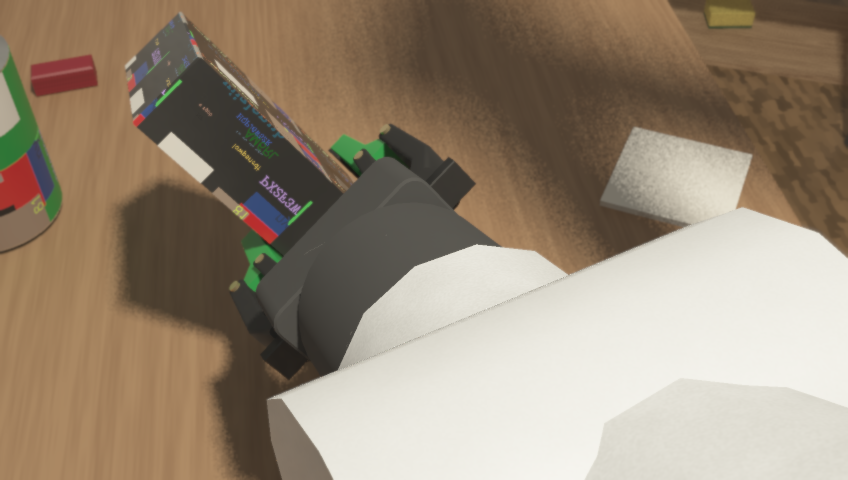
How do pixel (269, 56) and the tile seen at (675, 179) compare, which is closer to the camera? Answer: The tile seen at (675, 179).
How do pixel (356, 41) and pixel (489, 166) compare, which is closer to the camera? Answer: Pixel (489, 166).
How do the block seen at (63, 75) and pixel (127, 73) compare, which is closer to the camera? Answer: Pixel (127, 73).
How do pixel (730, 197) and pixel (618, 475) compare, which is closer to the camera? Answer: Pixel (618, 475).
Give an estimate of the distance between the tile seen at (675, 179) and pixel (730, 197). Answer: Roughly 3.3 cm.
